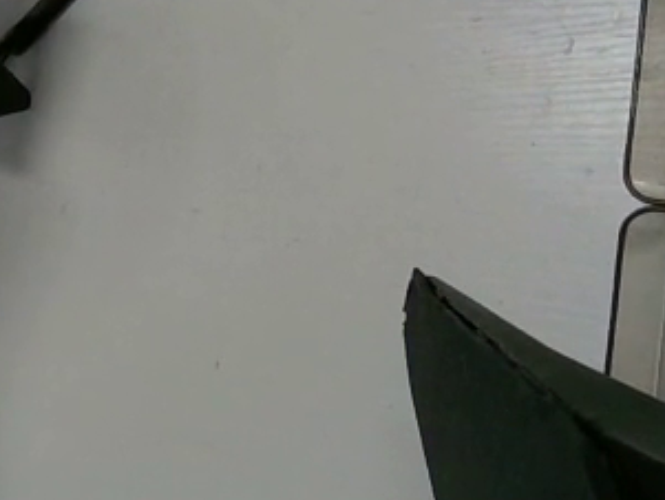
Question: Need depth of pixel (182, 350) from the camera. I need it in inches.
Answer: 17.5 in from the camera.

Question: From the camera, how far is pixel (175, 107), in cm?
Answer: It's about 45.0 cm away.

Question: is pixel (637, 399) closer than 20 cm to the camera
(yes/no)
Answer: yes

